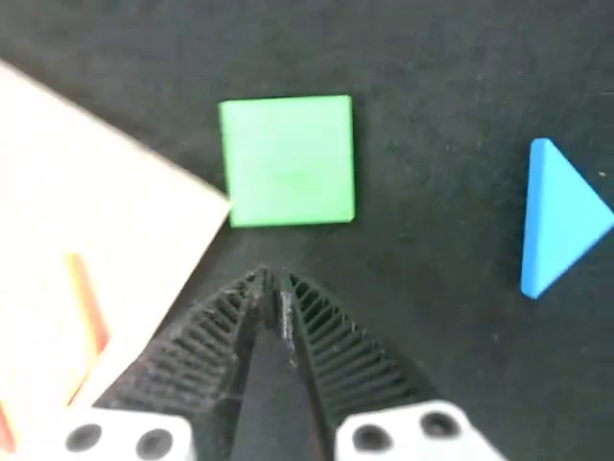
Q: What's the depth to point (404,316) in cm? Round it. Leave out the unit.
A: 14
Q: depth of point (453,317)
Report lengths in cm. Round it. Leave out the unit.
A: 15
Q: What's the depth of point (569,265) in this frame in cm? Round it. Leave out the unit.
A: 14
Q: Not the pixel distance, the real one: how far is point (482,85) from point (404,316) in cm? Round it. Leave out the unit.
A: 8
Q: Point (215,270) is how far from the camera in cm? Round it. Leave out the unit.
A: 14
